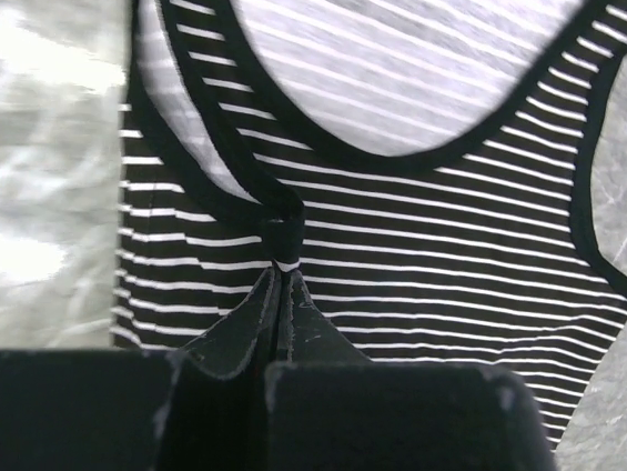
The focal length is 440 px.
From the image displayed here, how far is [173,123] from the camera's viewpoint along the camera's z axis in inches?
7.20

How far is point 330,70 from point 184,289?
0.400 feet

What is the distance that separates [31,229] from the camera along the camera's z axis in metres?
0.175

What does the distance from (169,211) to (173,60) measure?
6.4 cm

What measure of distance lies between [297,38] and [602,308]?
10.48 inches

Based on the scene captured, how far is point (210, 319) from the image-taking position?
0.683 ft

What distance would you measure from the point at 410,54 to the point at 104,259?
0.172 meters

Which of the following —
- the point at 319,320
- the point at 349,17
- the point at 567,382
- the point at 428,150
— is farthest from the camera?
the point at 567,382

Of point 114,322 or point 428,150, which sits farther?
point 428,150

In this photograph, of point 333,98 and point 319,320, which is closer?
point 319,320

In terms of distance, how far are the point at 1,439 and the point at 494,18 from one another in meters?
0.258

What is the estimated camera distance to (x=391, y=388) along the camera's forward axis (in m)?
0.033

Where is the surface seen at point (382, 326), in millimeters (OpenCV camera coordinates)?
(39, 51, 248)

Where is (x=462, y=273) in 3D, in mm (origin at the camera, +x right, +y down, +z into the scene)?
(87, 22, 258)

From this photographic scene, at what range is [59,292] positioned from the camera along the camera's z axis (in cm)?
18.5

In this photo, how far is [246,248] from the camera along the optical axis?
204 millimetres

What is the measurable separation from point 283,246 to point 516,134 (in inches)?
5.86

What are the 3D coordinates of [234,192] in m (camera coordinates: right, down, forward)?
(-0.036, -0.020, 0.198)

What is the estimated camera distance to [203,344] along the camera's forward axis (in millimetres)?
82

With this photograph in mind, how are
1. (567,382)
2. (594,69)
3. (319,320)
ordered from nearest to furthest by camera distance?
(319,320) → (594,69) → (567,382)

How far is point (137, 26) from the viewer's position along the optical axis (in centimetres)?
16.8

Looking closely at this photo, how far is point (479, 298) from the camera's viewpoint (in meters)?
0.267

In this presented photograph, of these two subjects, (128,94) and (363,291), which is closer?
(128,94)
